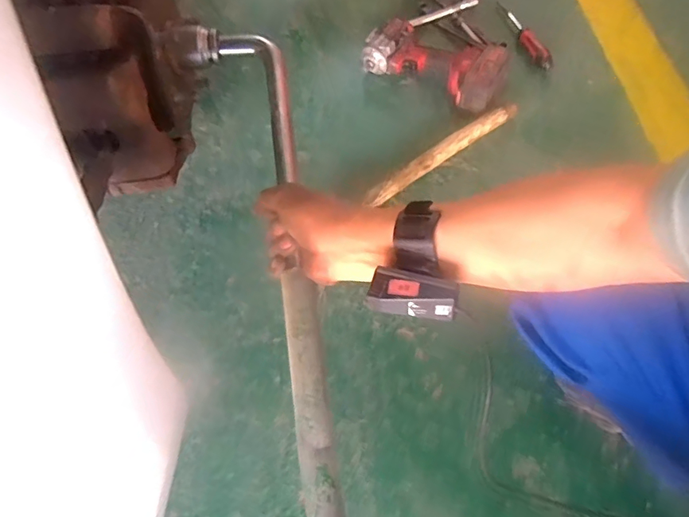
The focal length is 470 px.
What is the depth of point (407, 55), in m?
0.868
